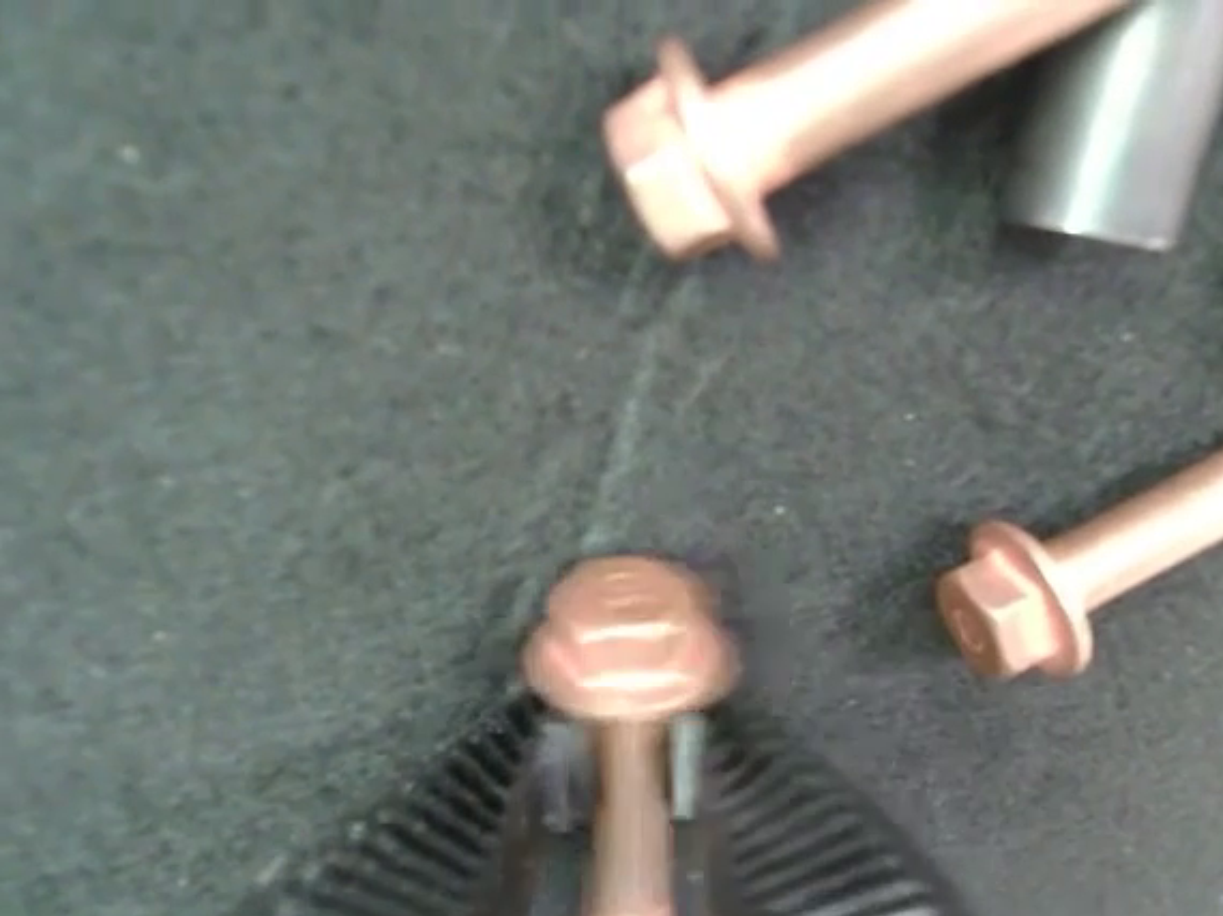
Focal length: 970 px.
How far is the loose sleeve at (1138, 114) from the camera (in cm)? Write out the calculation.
Actual span ≈ 1.8 cm
Edge pixels: (1039, 82), (1210, 138)
Apparent span = √((1210 − 1039)² + (138 − 82)²) = 180 px
Depth = focal length × actual span / apparent span = 970 × 1.8 / 180 = 9.7 cm
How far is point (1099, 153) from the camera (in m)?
0.096
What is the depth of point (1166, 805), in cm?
15.2
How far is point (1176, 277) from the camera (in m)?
0.114
